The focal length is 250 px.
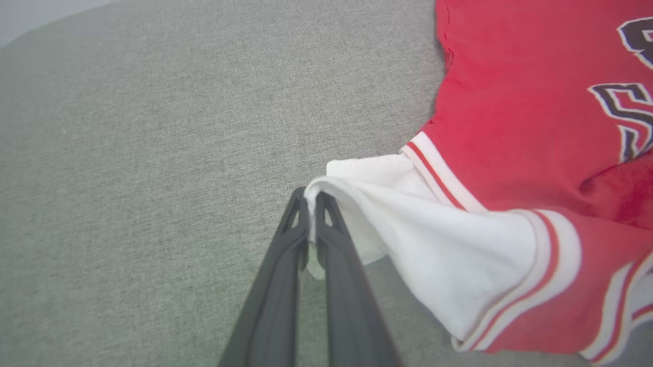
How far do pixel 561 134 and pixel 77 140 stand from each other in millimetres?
325

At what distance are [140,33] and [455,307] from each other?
13.45 inches

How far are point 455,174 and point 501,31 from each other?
151mm

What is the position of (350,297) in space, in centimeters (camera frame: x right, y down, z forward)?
(0.6, 3.0, 6.1)

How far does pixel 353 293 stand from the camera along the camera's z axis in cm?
6.1

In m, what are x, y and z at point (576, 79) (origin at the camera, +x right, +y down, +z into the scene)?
(0.181, -0.071, 0.172)

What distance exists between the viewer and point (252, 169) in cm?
15.2

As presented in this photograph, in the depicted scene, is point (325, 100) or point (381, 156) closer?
point (381, 156)

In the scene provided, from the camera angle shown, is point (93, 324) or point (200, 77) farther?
point (200, 77)

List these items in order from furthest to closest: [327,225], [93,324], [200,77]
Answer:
[200,77] → [93,324] → [327,225]

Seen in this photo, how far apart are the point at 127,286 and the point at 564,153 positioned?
0.25m

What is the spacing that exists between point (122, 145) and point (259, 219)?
4.51 inches

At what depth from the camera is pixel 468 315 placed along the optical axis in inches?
4.11

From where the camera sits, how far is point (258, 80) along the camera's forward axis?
7.38 inches

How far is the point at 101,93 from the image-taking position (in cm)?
19.5

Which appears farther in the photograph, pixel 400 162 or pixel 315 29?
pixel 315 29

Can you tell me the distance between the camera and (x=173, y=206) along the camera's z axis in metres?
0.14

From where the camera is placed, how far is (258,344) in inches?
2.10

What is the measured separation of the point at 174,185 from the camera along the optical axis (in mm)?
149

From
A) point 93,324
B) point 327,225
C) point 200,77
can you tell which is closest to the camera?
point 327,225

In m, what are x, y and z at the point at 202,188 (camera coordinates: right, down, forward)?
(-0.074, 0.007, 0.148)

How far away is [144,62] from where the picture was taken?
0.692ft
